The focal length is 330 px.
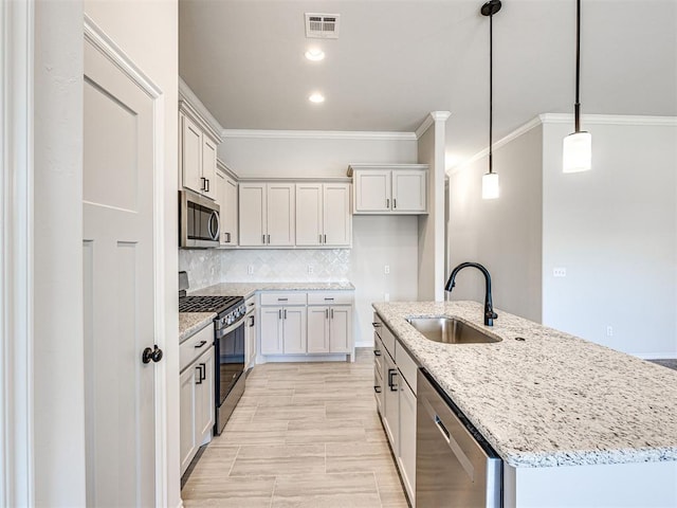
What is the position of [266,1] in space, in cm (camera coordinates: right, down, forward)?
(-47, -164, 212)

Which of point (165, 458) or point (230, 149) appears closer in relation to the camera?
point (165, 458)

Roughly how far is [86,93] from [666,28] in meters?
3.72

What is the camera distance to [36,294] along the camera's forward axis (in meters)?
0.51

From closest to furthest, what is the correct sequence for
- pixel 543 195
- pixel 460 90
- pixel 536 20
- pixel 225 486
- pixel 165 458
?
pixel 165 458 → pixel 225 486 → pixel 536 20 → pixel 460 90 → pixel 543 195

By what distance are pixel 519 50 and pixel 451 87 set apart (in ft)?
2.27

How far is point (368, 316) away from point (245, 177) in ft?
8.18

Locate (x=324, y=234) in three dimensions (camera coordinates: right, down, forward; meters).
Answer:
(-0.18, -0.25, 4.22)

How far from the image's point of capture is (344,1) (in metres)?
2.12

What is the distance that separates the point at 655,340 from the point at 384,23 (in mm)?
4867

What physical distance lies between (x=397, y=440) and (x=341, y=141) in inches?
148

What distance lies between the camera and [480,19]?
7.55 ft

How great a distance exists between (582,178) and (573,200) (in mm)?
291

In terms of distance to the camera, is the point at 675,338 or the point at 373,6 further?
the point at 675,338

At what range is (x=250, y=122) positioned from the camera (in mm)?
4172

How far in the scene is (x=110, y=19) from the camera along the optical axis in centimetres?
113

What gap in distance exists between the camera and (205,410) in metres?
2.20

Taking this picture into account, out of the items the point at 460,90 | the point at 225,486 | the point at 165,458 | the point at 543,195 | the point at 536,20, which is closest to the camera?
the point at 165,458

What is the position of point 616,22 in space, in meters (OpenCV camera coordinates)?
(2.02, -1.68, 2.37)

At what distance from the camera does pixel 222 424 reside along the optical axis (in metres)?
2.46

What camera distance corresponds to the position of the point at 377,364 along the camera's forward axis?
2633 millimetres

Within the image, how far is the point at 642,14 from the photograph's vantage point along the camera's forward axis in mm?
2285

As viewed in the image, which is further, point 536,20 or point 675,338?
point 675,338
